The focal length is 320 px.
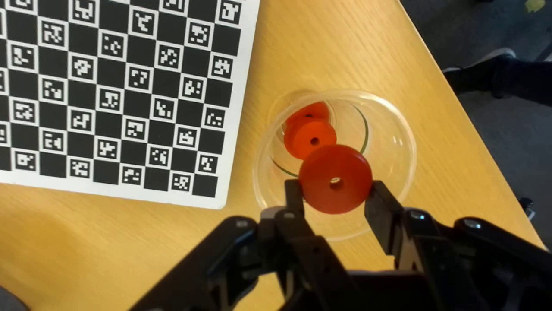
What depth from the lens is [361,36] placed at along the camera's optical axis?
26.0cm

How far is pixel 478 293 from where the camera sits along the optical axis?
0.078 m

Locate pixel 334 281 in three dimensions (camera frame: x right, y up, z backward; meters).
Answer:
(0.015, -0.032, -0.083)

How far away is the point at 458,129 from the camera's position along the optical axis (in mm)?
300

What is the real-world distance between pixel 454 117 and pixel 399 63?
0.078 meters

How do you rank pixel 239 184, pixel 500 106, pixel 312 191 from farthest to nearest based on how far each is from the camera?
pixel 500 106, pixel 239 184, pixel 312 191

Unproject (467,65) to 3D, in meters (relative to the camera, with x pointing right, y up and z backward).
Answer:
(0.778, 0.375, -1.296)

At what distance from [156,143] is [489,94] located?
4.822ft

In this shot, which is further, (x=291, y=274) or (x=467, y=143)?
(x=467, y=143)

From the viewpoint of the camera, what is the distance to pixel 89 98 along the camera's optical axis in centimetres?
24.0

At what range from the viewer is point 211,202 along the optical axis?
277mm

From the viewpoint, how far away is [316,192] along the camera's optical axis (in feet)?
0.522

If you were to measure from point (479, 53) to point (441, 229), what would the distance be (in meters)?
1.457

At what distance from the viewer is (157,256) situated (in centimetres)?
31.9

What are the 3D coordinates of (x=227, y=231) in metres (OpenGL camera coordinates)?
(-0.018, -0.027, -0.113)

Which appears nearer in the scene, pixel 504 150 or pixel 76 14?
pixel 76 14

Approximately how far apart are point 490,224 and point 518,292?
0.088ft

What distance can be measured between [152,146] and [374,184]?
0.180m

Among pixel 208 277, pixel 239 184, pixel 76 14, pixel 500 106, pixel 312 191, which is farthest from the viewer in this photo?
pixel 500 106

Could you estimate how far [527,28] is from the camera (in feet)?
4.186

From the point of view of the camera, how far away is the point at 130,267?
32.0 cm

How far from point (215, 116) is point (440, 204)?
0.246 meters
